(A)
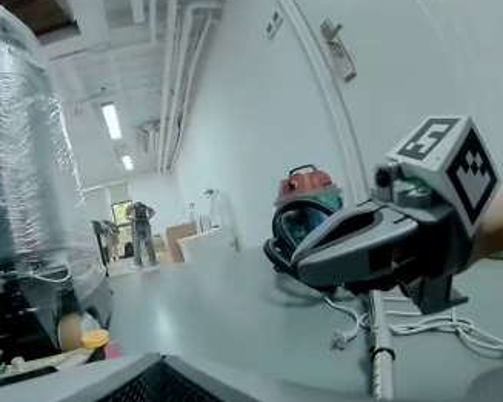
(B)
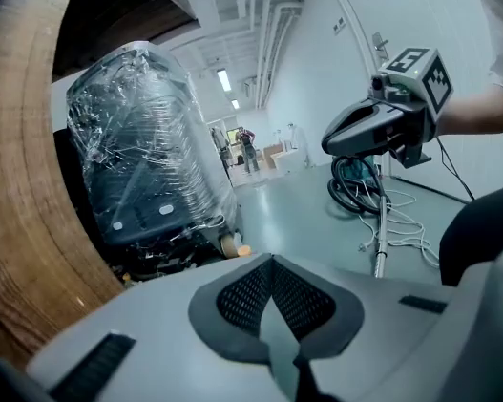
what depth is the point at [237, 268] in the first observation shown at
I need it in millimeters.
1469
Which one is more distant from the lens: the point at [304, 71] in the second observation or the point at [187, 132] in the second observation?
point at [304, 71] in the second observation
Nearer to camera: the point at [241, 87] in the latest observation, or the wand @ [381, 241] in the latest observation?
wand @ [381, 241] in the latest observation
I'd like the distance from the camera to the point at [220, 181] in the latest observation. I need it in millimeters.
731
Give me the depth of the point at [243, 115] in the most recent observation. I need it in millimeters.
4630
